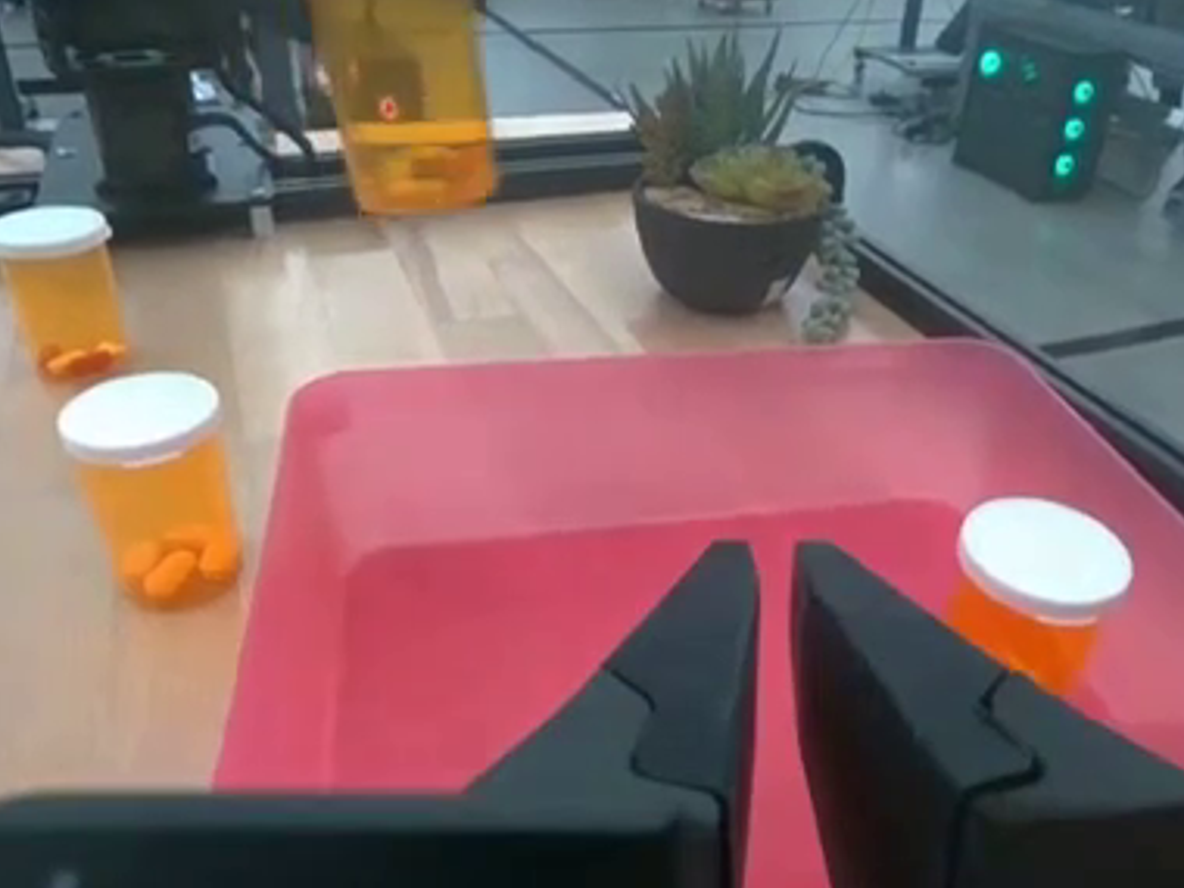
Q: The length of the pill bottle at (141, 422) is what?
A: approx. 7.5 cm
